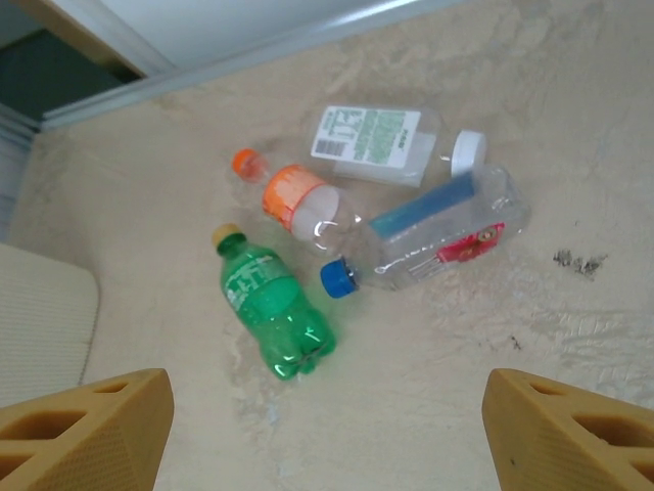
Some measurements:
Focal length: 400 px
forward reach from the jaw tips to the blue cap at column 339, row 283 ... 210 millimeters
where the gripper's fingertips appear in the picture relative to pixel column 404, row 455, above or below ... above
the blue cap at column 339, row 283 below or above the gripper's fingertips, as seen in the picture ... above
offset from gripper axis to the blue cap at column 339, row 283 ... right 9 millimeters / down 105 millimeters
